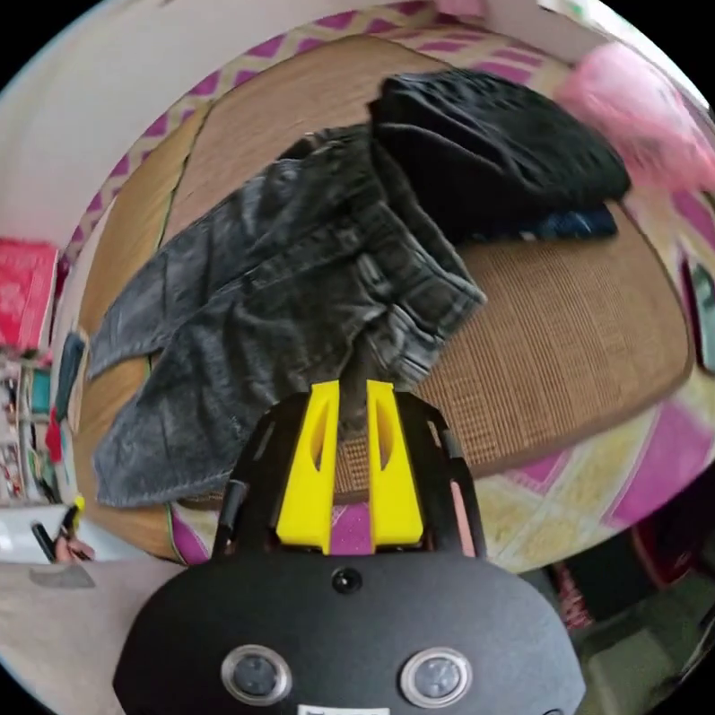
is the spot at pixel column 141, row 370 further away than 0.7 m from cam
no
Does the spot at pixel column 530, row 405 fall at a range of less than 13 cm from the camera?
no
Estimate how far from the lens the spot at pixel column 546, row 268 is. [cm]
about 26.0 cm
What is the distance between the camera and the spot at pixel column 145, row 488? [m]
about 0.331 m
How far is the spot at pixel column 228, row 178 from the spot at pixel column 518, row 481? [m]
about 0.769 m
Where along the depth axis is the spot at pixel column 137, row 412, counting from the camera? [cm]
about 36.4 cm
